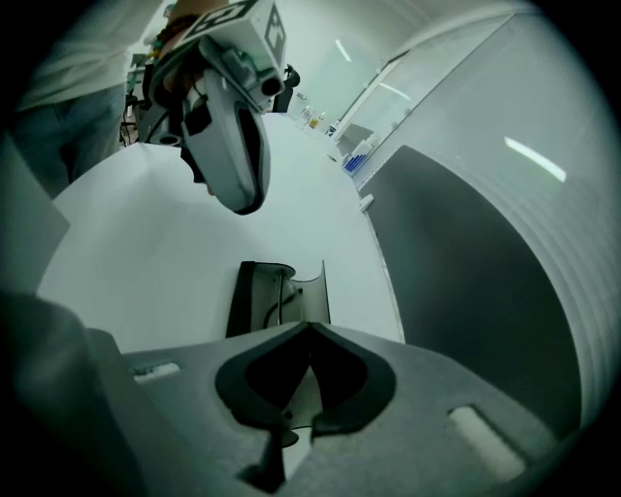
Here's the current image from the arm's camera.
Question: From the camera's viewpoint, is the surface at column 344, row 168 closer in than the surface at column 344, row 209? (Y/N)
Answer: N

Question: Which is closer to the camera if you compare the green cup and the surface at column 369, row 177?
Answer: No green cup in view

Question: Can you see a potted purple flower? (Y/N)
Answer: N

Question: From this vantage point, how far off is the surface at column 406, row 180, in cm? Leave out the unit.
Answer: 33.9

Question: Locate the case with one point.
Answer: column 254, row 296

